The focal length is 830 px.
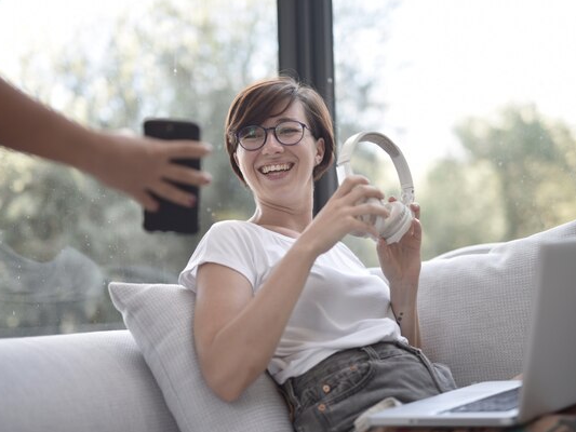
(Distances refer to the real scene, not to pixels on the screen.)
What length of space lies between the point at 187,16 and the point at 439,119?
81 centimetres

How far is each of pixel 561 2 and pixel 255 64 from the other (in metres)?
0.92

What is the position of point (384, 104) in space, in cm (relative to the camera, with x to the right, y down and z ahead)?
(30, -35, 264)

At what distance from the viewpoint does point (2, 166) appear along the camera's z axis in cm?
195

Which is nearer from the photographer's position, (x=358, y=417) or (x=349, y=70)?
(x=358, y=417)

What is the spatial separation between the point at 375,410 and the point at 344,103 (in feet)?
5.00

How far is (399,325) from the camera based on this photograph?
71.6 inches

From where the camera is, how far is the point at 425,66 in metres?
2.57

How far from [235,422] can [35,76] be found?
1.04m

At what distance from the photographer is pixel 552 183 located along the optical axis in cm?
234

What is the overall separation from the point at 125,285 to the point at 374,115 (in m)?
1.25

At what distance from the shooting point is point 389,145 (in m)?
1.78

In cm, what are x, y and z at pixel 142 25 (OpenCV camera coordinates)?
(-41, -53, 232)

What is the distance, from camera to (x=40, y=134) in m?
0.83

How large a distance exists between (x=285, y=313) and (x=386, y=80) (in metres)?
1.40

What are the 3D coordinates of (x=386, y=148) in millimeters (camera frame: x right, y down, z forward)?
(211, -145, 1795)

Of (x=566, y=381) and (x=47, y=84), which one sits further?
(x=47, y=84)

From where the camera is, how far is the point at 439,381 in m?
1.60

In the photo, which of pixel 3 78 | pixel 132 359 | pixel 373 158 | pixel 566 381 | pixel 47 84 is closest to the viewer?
pixel 3 78

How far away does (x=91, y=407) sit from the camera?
1443 millimetres

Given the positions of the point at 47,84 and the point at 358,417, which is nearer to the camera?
the point at 358,417

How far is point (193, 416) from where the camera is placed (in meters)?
1.47

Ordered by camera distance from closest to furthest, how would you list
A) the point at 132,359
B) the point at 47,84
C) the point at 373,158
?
the point at 132,359, the point at 47,84, the point at 373,158
